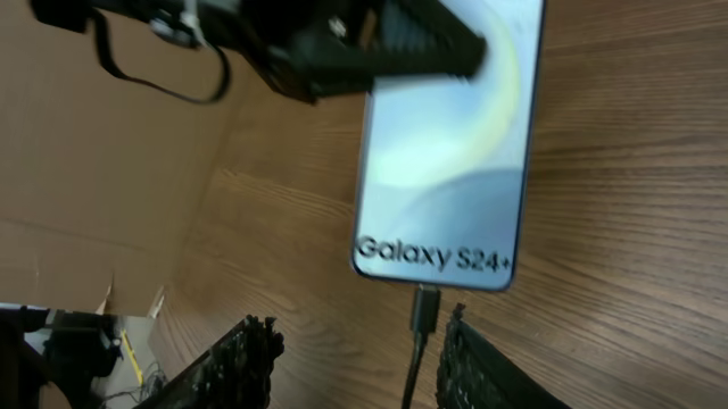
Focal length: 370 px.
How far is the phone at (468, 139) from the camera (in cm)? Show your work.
Real size ≈ 7.3 cm
Edges: (366, 129), (526, 146)
Apparent size = √((526 − 366)² + (146 − 129)²) = 161 px
Distance = focal length × real size / apparent size = 370 × 7.3 / 161 = 16.8 cm
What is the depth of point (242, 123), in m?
0.851
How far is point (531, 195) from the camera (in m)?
0.352
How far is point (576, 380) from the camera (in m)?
0.284
